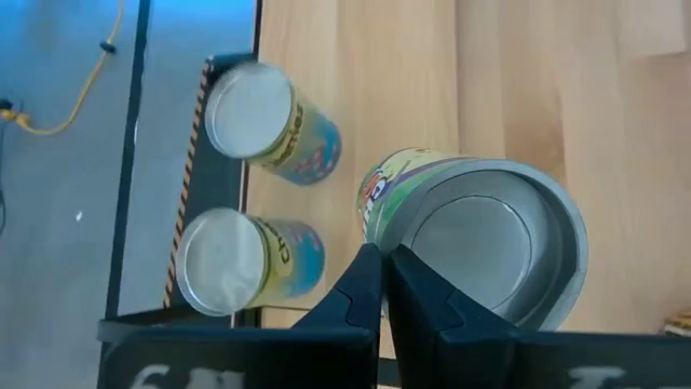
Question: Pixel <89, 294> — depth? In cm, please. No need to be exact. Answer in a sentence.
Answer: The camera sees pixel <89, 294> at a depth of 160 cm.

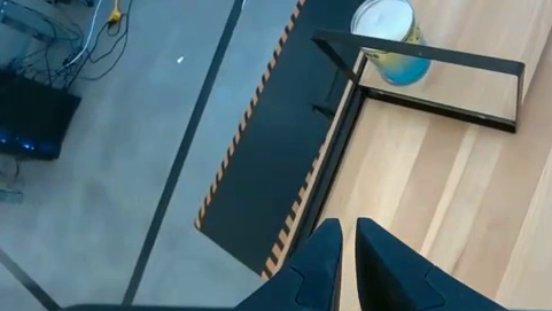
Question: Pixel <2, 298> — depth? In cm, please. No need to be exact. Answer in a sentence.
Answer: The camera sees pixel <2, 298> at a depth of 259 cm.

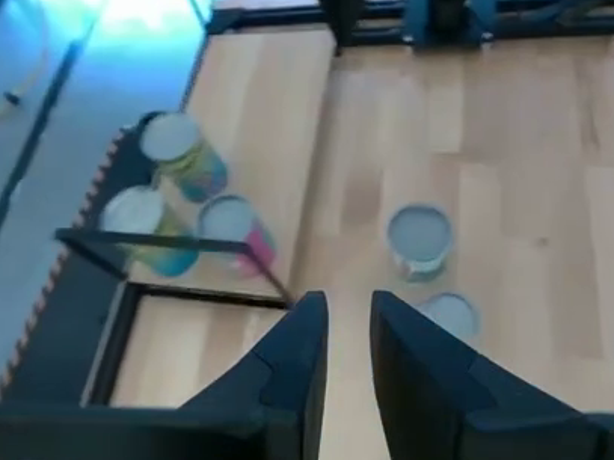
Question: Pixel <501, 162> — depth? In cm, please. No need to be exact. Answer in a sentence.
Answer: The camera sees pixel <501, 162> at a depth of 60 cm.

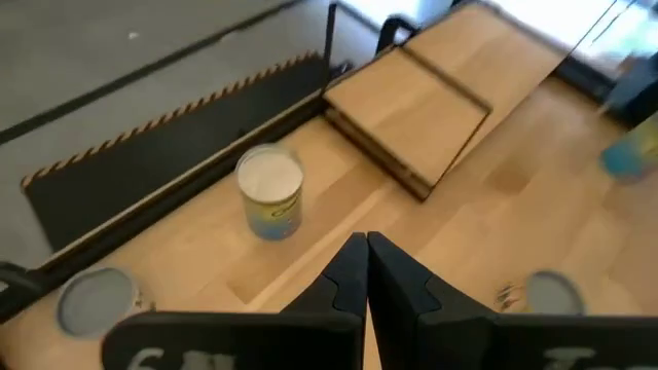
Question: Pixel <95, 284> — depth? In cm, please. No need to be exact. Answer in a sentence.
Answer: The camera sees pixel <95, 284> at a depth of 30 cm.

